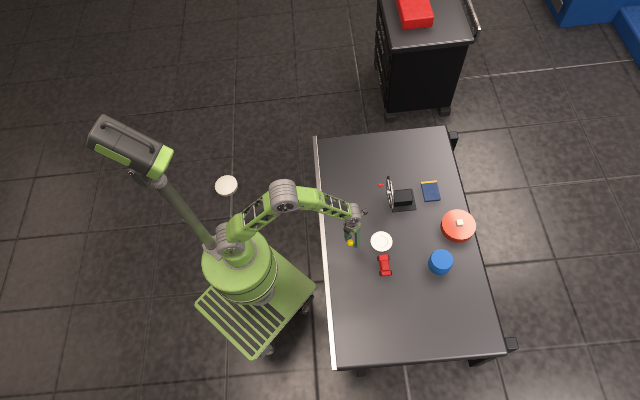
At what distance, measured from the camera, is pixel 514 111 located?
11.984ft

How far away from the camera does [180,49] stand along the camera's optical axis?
433.9cm

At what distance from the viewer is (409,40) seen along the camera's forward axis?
297.1 centimetres

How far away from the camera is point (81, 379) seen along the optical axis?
287.3 cm

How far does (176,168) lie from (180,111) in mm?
644

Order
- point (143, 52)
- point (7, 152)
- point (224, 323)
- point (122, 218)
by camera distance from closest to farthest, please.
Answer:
point (224, 323), point (122, 218), point (7, 152), point (143, 52)

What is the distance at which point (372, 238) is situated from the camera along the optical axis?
2297 millimetres

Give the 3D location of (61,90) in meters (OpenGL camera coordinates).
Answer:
(-2.611, 1.106, -4.190)

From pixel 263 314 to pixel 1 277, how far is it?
91.63 inches

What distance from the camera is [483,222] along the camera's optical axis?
3.190 meters

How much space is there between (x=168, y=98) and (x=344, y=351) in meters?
3.080

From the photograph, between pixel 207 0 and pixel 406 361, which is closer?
pixel 406 361

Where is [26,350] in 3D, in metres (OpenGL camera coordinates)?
(-2.119, -1.087, -2.995)

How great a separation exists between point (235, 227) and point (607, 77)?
3.776m

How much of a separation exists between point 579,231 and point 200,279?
9.416 ft

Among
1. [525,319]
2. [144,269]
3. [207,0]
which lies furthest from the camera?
[207,0]

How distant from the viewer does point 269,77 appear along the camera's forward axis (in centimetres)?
406.0

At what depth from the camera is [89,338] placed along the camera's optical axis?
3.001m

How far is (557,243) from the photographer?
3.070m

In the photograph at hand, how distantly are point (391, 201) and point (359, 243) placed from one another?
12.64 inches

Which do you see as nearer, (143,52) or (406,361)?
(406,361)

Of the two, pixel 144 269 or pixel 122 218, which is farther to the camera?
pixel 122 218

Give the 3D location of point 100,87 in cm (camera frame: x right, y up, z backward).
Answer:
(-220.6, 113.1, -416.9)
